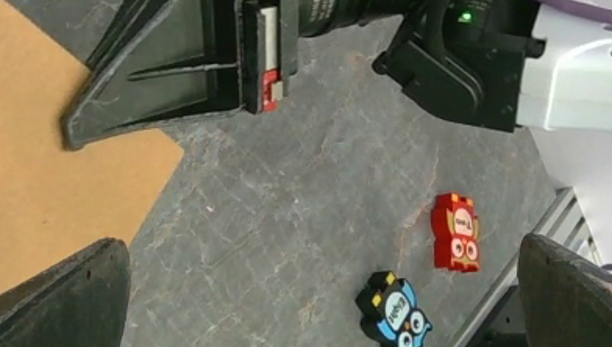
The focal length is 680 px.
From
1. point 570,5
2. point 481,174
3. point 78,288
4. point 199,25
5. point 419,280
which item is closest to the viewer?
point 78,288

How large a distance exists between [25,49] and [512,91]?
23.6cm

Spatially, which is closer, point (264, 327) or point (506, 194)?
point (264, 327)

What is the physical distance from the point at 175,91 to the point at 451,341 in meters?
0.41

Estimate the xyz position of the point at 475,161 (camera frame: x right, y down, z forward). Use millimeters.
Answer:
(178, -12, 701)

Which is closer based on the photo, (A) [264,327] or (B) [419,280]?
(A) [264,327]

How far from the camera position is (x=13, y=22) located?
25.9 cm

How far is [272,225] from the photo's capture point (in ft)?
1.60

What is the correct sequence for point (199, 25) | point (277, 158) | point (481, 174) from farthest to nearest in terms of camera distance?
point (481, 174)
point (277, 158)
point (199, 25)

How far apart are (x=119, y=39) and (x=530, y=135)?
616mm

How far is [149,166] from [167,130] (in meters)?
0.13

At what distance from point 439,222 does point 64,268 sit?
0.53 m

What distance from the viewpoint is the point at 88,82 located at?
282mm

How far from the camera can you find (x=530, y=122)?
1.205 ft

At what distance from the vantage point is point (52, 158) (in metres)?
0.28

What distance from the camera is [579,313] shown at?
11.0 cm

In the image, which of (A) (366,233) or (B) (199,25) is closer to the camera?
(B) (199,25)

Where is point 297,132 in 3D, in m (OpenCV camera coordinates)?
(-0.006, -0.032, 0.524)

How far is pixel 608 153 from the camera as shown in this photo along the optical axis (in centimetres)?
79.9

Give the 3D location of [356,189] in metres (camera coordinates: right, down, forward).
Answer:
(0.043, 0.014, 0.561)

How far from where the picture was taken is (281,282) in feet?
1.59

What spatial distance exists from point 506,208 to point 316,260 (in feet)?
0.99

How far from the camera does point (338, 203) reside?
541 millimetres
